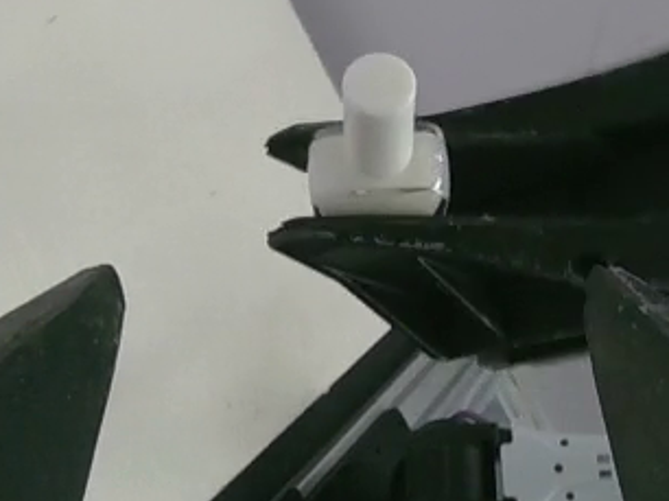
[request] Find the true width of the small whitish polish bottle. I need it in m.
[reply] Roughly 0.031 meters.
